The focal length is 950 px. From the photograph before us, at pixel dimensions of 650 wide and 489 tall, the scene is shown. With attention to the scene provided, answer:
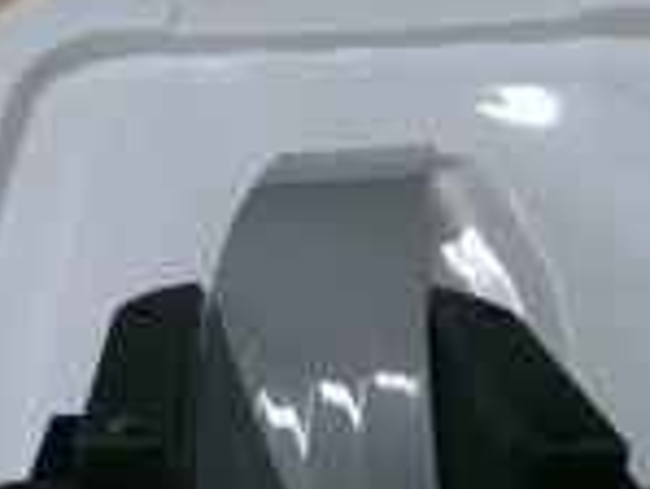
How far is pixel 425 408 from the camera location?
0.292 ft

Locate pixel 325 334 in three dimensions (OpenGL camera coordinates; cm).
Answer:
(0.0, -0.9, -9.4)

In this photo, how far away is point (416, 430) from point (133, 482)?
0.03 m

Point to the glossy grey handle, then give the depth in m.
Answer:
(329,425), 0.088 m

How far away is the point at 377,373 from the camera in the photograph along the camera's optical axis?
0.09 m

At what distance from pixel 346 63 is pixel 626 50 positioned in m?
0.06

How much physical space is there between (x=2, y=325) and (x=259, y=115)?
6.5cm

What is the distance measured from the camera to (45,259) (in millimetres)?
169

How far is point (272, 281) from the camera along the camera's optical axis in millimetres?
100

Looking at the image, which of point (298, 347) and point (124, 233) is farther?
point (124, 233)

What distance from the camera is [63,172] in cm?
18.2

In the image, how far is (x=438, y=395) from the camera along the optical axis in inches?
3.65

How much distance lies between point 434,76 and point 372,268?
104 mm

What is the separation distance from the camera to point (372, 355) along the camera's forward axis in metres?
0.09

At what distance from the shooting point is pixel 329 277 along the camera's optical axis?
0.325 ft

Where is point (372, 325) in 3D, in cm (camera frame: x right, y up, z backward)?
(0.4, -0.8, -9.4)
